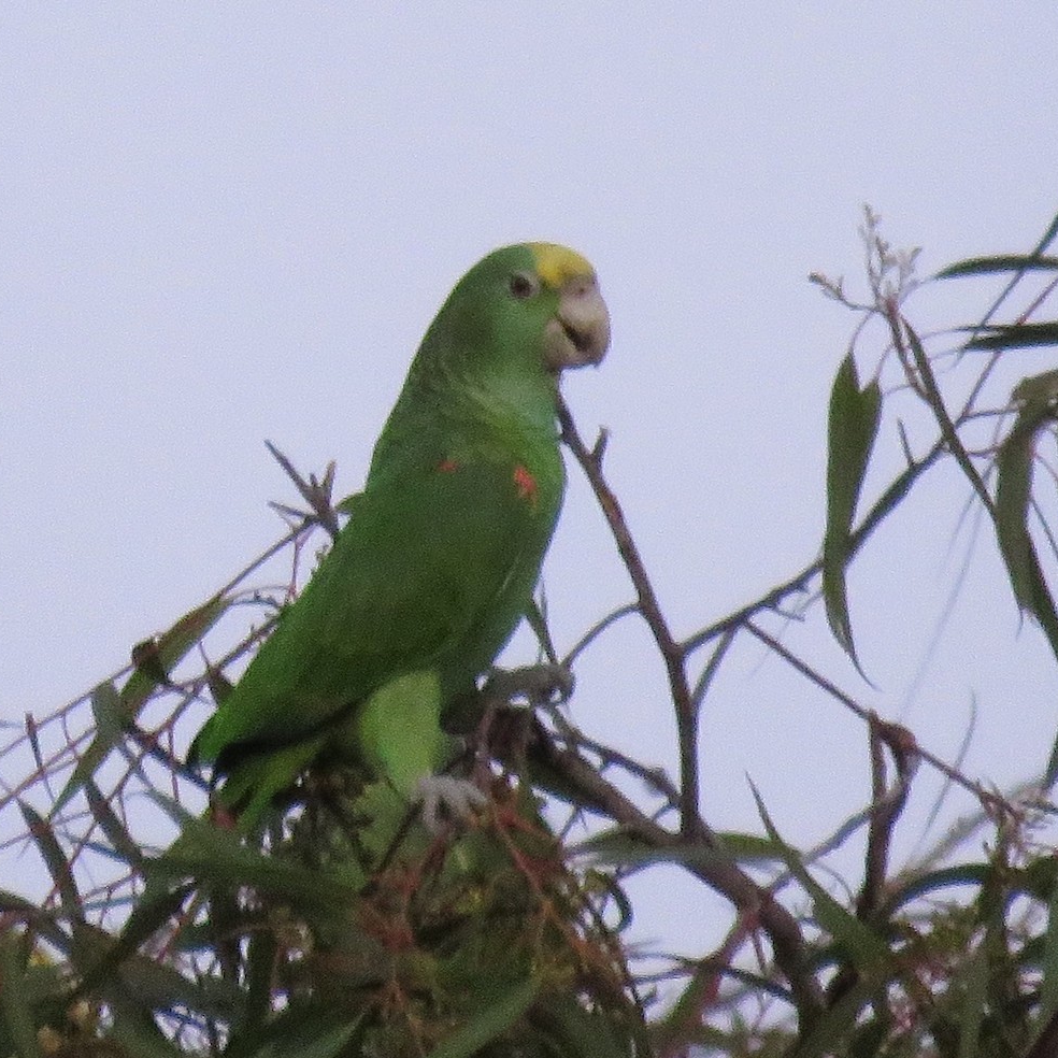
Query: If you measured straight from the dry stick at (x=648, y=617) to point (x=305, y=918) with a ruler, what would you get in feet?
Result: 0.7 feet
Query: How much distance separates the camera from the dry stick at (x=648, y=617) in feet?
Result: 4.3 feet
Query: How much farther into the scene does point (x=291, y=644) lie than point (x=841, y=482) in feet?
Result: 1.0 feet
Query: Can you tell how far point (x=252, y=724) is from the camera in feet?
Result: 5.1 feet
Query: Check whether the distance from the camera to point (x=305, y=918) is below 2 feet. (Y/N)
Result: N
